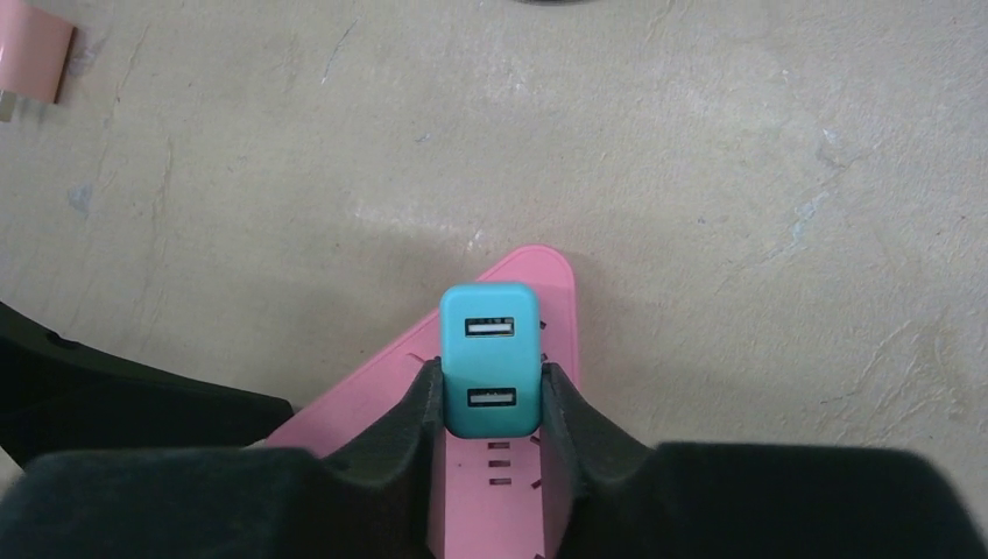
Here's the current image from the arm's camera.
Between the pink socket strip at (492, 515) and the teal charger at (488, 311), the greater distance from the camera belongs to the pink socket strip.
A gripper closing on the teal charger at (488, 311) needs an opening of about one inch.
The 3D distance between the teal charger at (488, 311) and the pink socket strip at (492, 515) comes to three inches.
